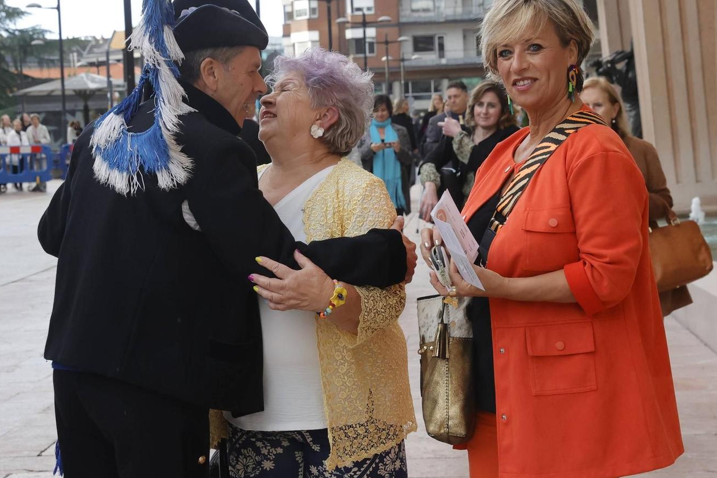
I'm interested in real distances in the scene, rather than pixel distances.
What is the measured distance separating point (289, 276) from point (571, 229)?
693 millimetres

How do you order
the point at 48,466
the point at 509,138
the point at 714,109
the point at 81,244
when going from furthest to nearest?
the point at 714,109 → the point at 48,466 → the point at 509,138 → the point at 81,244

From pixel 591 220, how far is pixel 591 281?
0.14 m

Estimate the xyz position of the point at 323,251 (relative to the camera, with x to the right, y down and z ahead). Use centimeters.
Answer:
(-9, 3, 287)

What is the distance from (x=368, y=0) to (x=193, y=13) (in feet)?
253

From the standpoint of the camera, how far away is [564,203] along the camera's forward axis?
9.24 ft

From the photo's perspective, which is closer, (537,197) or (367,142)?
(537,197)

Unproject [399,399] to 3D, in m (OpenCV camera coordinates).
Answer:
(0.11, 0.42, 3.10)

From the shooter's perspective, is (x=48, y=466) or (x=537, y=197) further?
(x=48, y=466)

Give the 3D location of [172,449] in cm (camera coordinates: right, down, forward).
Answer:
(-44, 50, 273)

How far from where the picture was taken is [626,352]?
2859mm

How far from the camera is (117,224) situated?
2.71 metres

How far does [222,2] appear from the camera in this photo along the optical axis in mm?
2949

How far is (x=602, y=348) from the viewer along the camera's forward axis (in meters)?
2.84

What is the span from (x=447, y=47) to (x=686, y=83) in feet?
208

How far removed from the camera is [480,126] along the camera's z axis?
7.11 m

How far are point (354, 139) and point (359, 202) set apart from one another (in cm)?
26

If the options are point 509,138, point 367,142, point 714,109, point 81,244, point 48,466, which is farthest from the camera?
point 714,109

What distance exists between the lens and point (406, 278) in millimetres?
3031

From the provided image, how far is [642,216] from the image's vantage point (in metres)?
2.90

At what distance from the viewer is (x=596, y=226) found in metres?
2.77

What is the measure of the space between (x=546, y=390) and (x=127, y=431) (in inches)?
39.5

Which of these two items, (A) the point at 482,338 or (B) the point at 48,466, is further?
(B) the point at 48,466
